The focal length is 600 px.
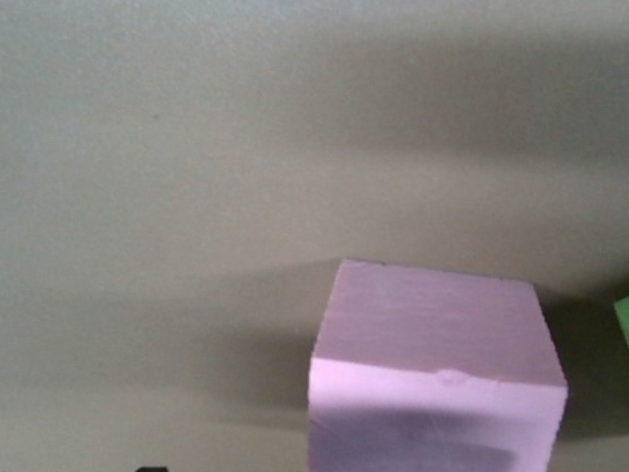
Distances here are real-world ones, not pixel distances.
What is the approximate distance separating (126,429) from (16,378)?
44mm

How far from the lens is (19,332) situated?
0.729 feet

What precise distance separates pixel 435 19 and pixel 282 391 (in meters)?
0.133

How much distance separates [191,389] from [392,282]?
0.090 m

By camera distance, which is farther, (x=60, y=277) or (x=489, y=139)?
(x=60, y=277)

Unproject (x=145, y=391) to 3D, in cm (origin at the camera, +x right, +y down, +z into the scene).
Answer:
(-6.2, 5.7, 22.4)

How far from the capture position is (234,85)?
0.179 meters

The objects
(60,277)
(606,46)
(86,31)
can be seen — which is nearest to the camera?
(606,46)

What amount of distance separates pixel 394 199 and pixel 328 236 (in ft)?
0.080

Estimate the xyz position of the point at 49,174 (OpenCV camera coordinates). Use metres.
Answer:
(-0.082, -0.019, 0.198)

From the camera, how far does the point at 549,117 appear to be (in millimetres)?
167

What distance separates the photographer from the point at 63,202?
0.200 meters

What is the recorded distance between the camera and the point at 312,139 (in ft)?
0.591

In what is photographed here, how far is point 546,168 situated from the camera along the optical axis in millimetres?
172

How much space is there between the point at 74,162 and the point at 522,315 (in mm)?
144

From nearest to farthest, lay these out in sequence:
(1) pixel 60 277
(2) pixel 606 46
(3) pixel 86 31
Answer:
(2) pixel 606 46, (3) pixel 86 31, (1) pixel 60 277

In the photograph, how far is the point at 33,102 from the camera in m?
0.190

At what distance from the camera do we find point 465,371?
0.456 feet

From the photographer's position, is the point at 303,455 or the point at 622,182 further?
the point at 303,455

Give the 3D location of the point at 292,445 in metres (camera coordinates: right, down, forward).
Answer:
(-0.008, 0.079, 0.223)

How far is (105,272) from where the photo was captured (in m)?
0.208

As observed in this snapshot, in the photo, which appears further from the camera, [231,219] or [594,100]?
[231,219]

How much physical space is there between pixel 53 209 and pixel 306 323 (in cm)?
8.9
